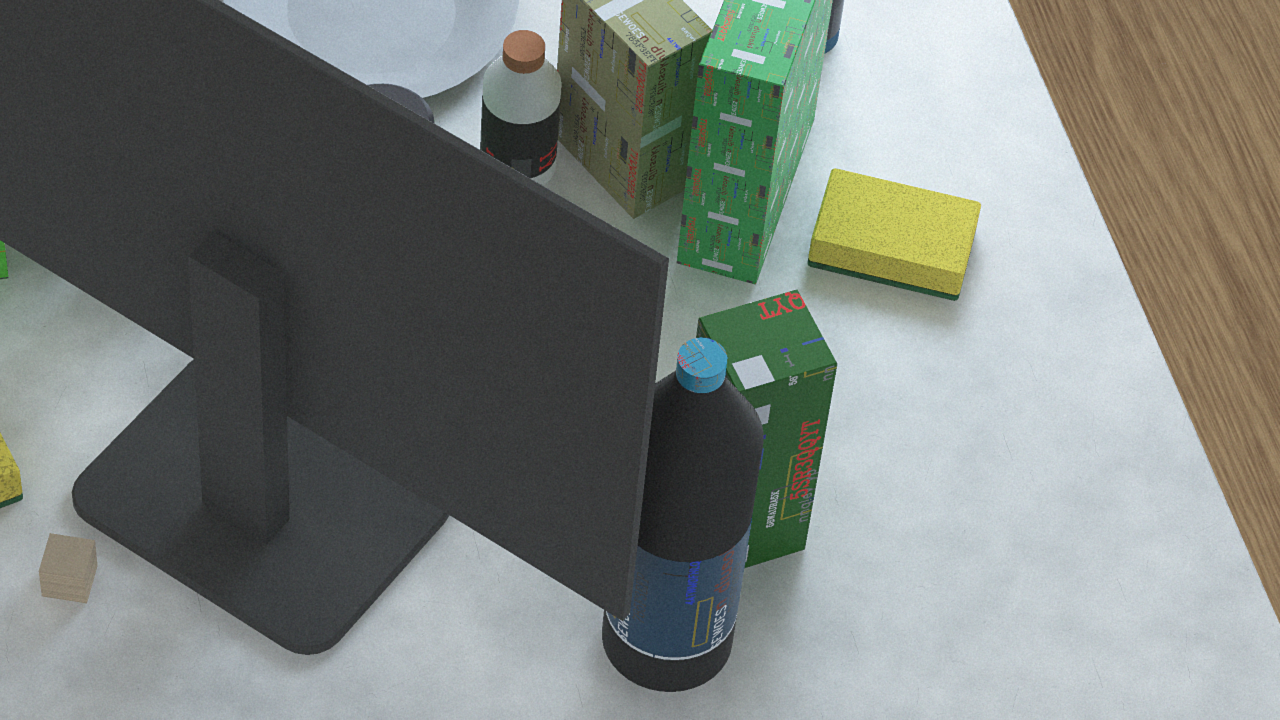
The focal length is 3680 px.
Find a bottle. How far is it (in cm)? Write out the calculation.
Pixel: (522, 107)
Endpoints: (482, 104), (559, 109)
Span in the image = √((559 - 482)² + (109 - 104)²) = 77 px
Real span ≈ 5.5 cm
Distance = focal length · real span / span in the image = 3680 · 5.5 / 77 = 262.9 cm
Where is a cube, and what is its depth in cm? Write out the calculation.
Pixel: (68, 568)
Endpoints: (63, 599), (73, 537)
Span in the image = √((73 - 63)² + (599 - 537)²) = 63 px
Real span ≈ 4.2 cm
Distance = focal length · real span / span in the image = 3680 · 4.2 / 63 = 245.3 cm
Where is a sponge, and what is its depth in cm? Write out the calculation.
Pixel: (894, 234)
Endpoints: (818, 216), (969, 251)
Span in the image = √((969 - 818)² + (251 - 216)²) = 155 px
Real span ≈ 11.1 cm
Distance = focal length · real span / span in the image = 3680 · 11.1 / 155 = 263.5 cm
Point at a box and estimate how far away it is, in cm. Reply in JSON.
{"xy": [630, 94], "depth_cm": 258.3}
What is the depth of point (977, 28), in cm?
280.9
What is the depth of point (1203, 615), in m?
2.499
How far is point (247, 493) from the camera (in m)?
2.441
